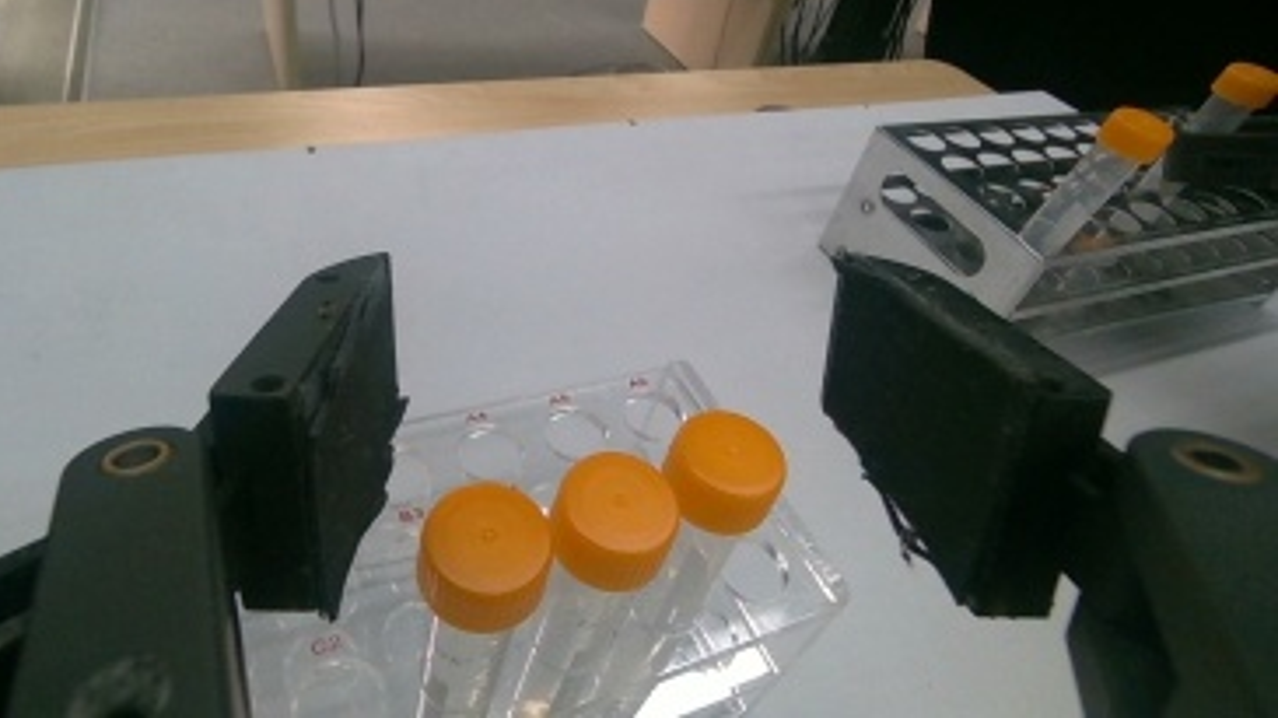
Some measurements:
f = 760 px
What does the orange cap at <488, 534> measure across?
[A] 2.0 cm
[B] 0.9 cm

[A] 2.0 cm

